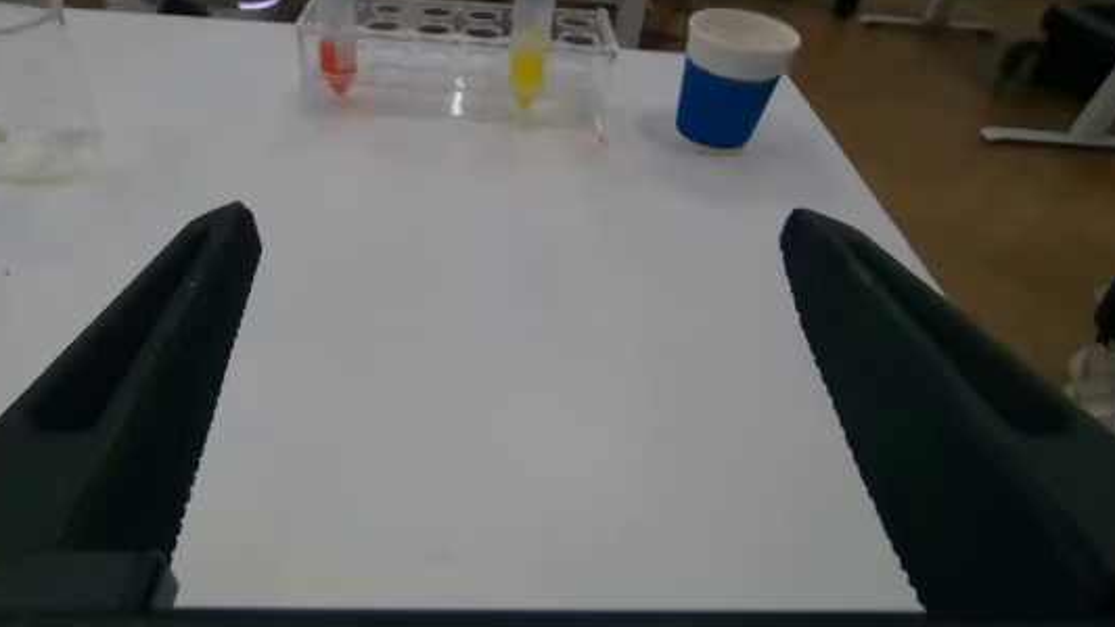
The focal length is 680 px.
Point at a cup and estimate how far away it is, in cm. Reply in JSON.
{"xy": [741, 42], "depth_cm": 50.2}
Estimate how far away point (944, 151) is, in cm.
201.8
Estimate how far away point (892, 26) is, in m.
2.780
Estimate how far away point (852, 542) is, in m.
0.296
